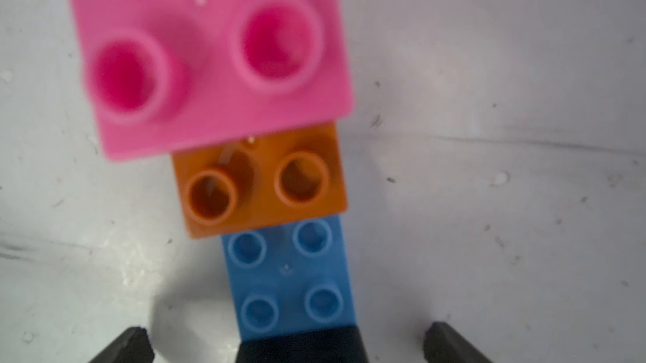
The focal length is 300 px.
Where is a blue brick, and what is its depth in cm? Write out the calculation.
Location: (287, 264)
Edges: (231, 288), (347, 269)
Span in pixels = √((347 - 231)² + (288 - 269)²) = 118 px
Real span ≈ 3.1 cm
Distance = focal length × real span / span in pixels = 300 × 3.1 / 118 = 7.9 cm
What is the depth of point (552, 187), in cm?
9.2
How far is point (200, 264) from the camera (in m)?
0.100
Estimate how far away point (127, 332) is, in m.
0.090
